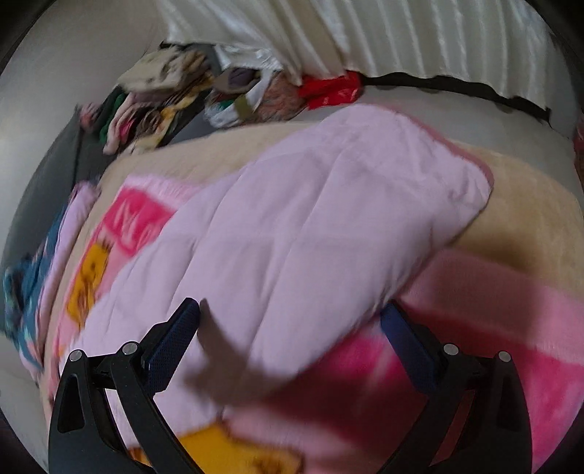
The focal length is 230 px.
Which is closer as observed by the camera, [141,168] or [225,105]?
[141,168]

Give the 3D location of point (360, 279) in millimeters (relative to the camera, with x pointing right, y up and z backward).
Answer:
(28, -17, -88)

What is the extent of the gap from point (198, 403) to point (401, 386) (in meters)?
0.10

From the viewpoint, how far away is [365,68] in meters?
0.85

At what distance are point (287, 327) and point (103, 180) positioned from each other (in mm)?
1420

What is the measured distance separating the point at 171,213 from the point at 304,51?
1.17 meters

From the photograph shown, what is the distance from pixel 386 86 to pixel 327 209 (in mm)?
1266

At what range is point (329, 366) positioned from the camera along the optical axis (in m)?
0.09

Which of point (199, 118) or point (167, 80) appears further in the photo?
point (199, 118)

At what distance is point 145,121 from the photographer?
993mm

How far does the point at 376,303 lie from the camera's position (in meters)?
0.09

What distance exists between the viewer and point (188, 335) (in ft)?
0.30

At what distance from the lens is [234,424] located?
0.08 m

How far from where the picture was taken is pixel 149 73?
877mm

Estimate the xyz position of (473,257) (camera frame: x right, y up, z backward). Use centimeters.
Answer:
(9.3, -1.0, -8.6)

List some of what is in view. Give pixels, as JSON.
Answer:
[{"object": "blanket", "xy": [492, 328]}, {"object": "tan cover", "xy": [529, 218]}]

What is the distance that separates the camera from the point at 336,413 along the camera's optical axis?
7.4cm

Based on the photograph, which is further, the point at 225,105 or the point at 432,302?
the point at 225,105
